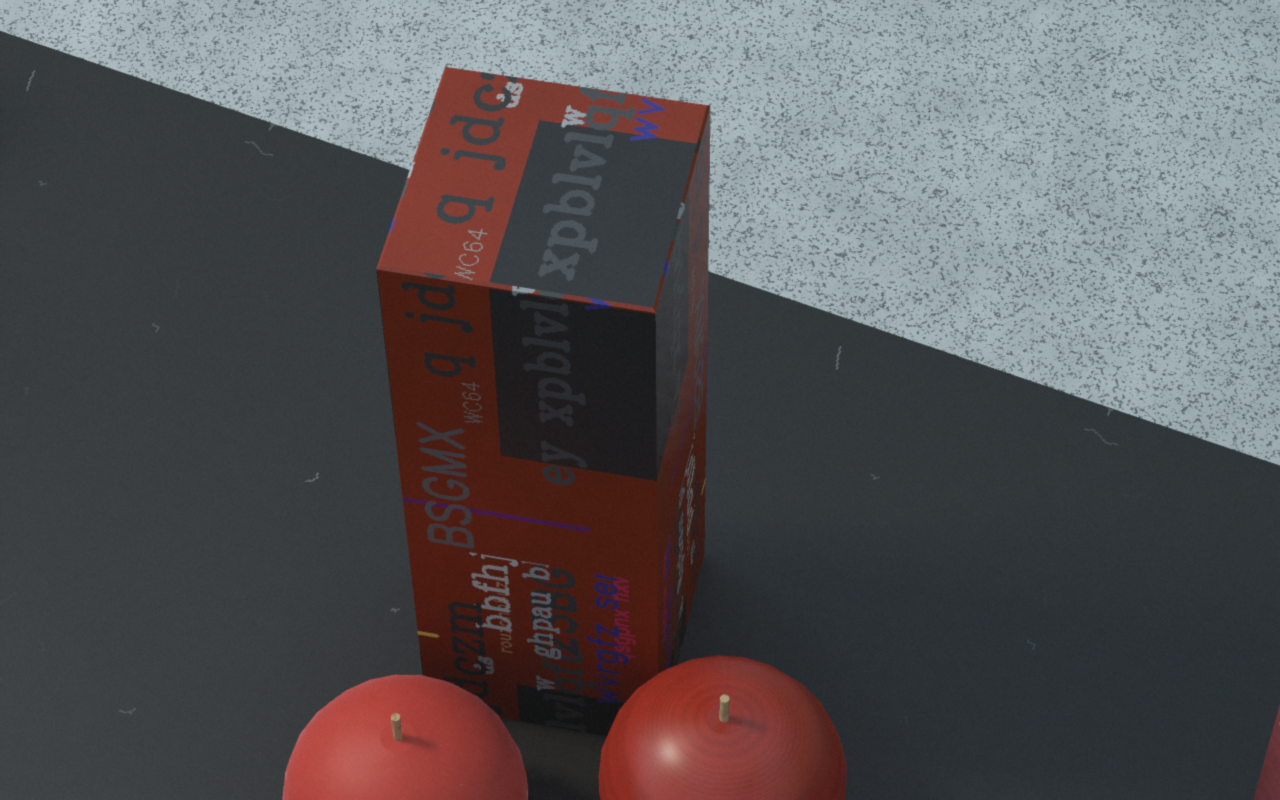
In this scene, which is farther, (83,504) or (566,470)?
(83,504)

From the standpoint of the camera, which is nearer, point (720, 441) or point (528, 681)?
point (528, 681)

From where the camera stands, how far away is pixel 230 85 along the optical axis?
1979 mm

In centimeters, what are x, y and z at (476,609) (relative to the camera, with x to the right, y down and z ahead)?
(-4.6, 5.9, 89.5)

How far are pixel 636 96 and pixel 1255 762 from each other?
28.0cm

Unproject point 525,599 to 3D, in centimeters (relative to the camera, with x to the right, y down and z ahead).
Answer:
(-3.2, 5.6, 88.6)

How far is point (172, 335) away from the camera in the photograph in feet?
3.379

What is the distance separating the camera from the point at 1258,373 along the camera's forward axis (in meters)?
1.832

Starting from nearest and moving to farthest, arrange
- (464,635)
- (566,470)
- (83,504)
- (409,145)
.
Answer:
(566,470)
(464,635)
(83,504)
(409,145)

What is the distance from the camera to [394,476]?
99.4cm

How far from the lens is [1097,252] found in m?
1.889

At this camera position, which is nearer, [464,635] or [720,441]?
[464,635]

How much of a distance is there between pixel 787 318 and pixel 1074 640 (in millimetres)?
150

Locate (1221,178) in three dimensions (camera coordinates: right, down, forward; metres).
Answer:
(0.352, -0.134, 1.924)

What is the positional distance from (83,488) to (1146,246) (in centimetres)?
102.4

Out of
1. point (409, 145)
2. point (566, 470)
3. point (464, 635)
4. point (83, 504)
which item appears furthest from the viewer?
point (409, 145)

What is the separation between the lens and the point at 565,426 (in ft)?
2.686

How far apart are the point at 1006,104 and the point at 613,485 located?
1171 millimetres

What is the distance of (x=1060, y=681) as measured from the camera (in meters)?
0.946

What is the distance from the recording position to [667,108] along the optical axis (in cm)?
81.5

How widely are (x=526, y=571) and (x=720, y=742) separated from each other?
0.235 ft

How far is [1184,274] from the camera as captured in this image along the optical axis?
1878 mm

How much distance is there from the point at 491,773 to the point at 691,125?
0.188m
